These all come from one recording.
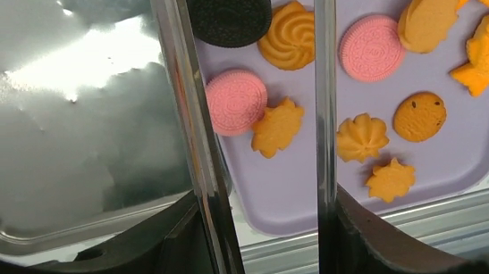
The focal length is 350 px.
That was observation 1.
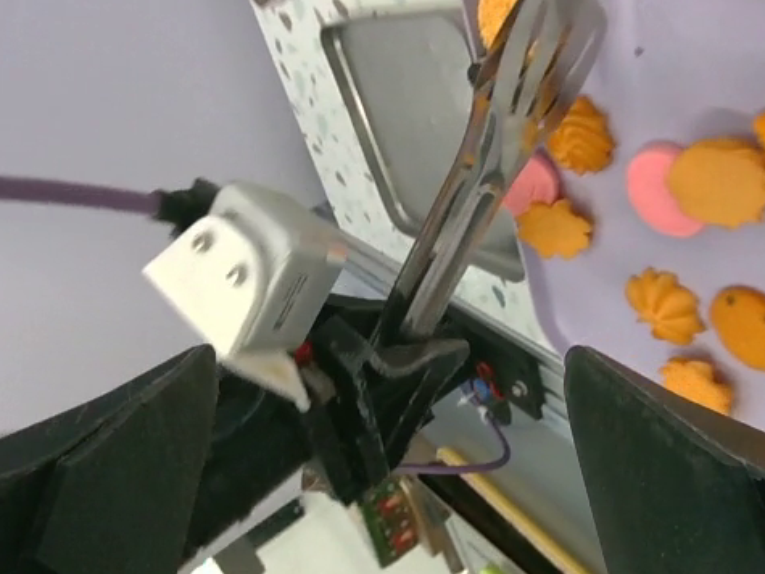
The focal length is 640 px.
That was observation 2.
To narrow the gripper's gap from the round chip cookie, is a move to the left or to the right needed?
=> right
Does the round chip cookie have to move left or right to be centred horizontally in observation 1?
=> left
